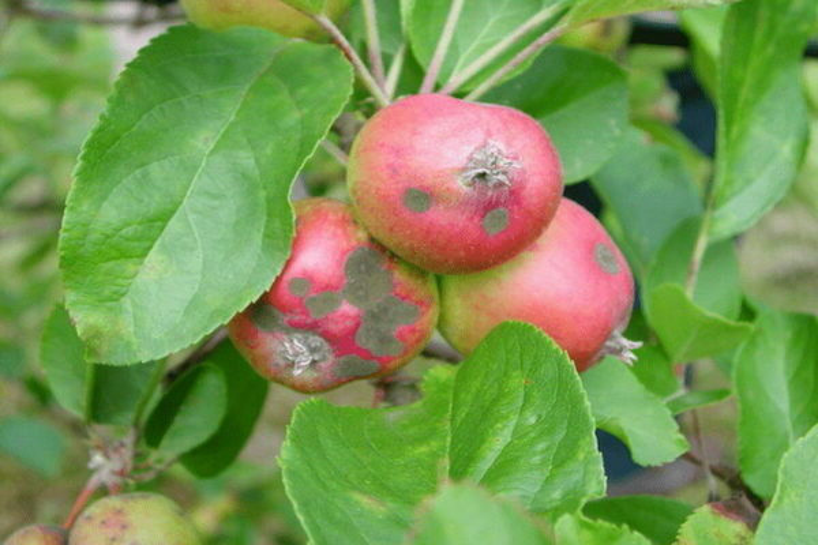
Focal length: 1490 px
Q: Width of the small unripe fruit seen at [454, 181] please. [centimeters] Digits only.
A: 3.9
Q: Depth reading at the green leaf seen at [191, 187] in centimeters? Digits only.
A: 28.5
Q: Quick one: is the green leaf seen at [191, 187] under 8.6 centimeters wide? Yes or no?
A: yes
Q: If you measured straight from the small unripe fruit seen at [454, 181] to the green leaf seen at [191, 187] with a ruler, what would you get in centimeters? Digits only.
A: 5.2
